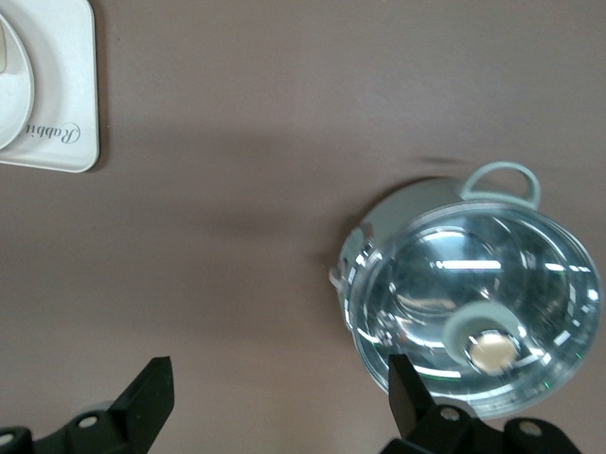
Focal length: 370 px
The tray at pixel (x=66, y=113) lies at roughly 464 mm from the camera.
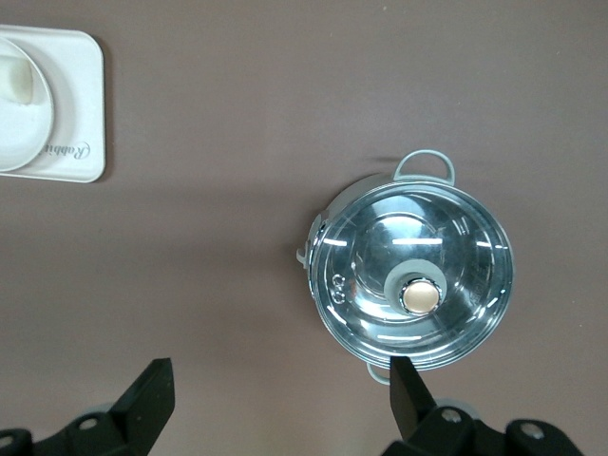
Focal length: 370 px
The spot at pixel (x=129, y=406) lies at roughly 114 mm from the camera.
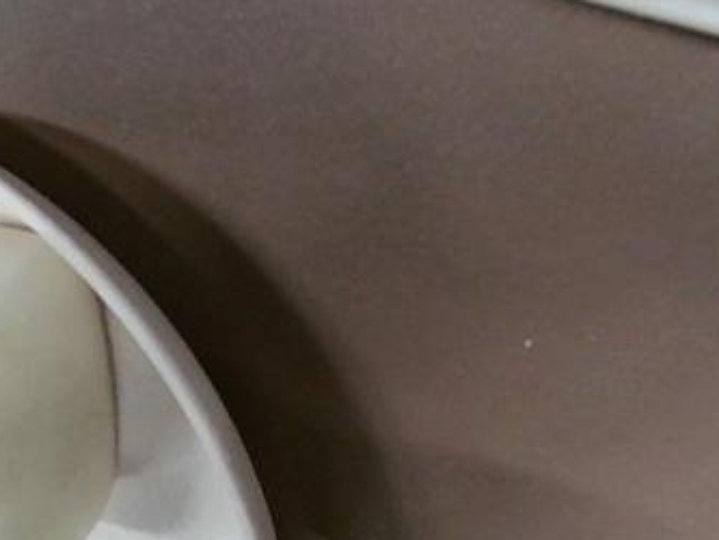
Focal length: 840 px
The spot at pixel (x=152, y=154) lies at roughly 153 mm from the camera.
